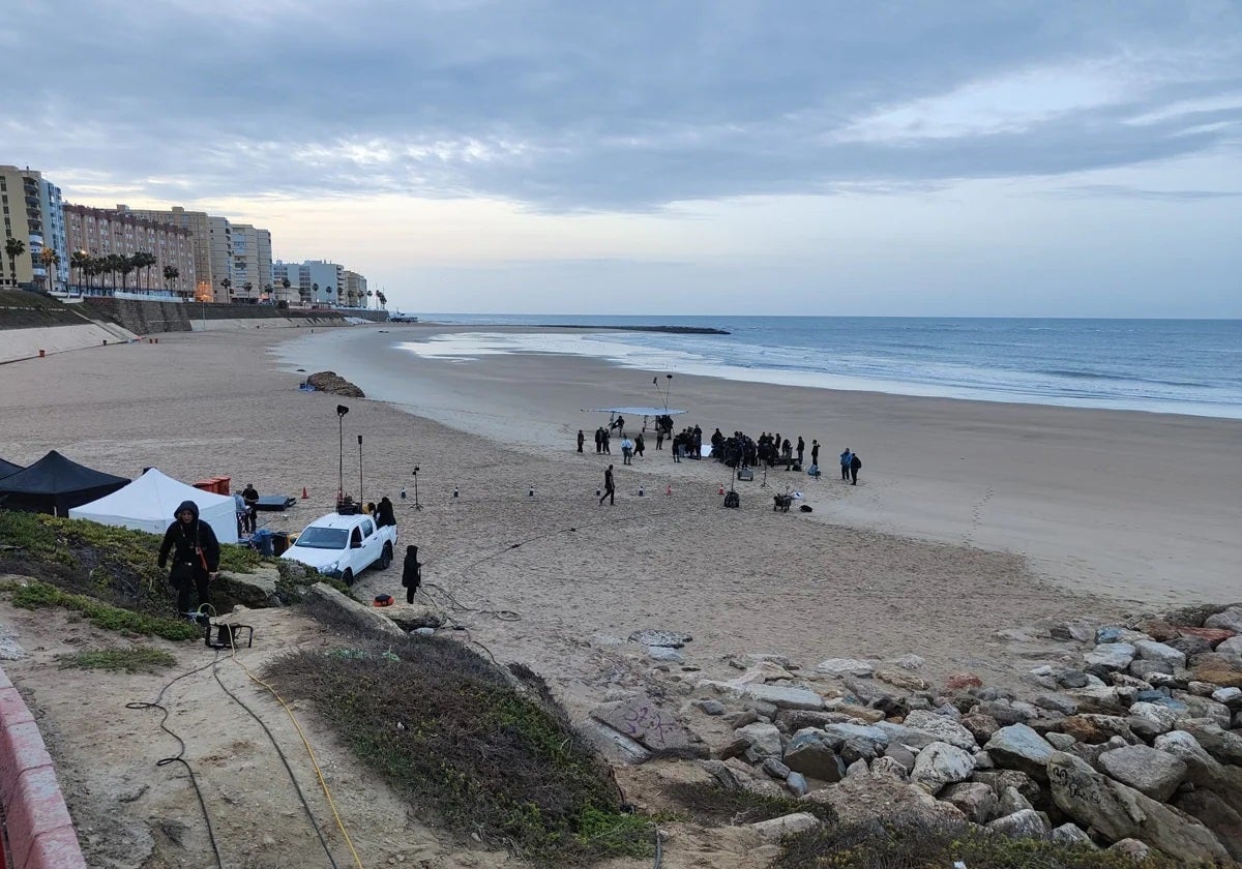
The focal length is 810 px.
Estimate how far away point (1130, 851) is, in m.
6.457
